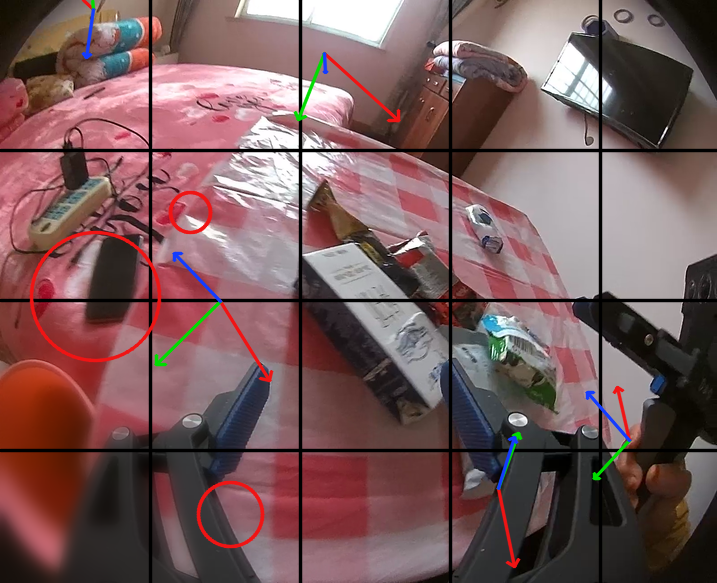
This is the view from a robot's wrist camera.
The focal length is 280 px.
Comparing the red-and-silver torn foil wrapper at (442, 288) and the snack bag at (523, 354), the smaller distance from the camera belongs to the snack bag.
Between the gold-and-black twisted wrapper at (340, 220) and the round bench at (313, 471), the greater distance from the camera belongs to the gold-and-black twisted wrapper.
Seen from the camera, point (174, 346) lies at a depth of 14.2 centimeters.
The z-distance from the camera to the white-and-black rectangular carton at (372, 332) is 16.2 centimeters.
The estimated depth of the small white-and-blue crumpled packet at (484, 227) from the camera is 36.4 centimeters.
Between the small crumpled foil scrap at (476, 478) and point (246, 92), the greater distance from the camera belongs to point (246, 92).
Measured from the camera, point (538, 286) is 37.5 centimeters away.
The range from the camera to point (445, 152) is 143.1 centimeters.
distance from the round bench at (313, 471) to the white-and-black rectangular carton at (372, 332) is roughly 9.1 centimeters
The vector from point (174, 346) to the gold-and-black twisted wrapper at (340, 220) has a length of 18.3 centimeters.
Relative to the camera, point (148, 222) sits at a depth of 29.9 centimeters.
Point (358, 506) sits 12.6 centimeters from the camera.
